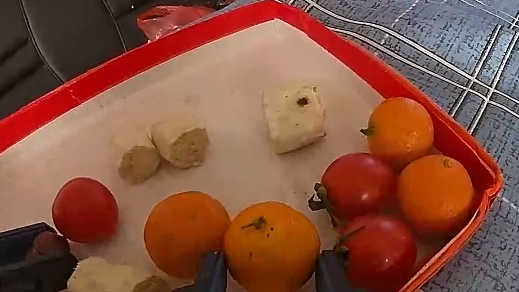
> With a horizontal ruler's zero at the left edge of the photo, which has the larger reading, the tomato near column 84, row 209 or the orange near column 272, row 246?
The orange
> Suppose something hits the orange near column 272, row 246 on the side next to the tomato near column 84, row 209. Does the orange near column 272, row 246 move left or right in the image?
Right
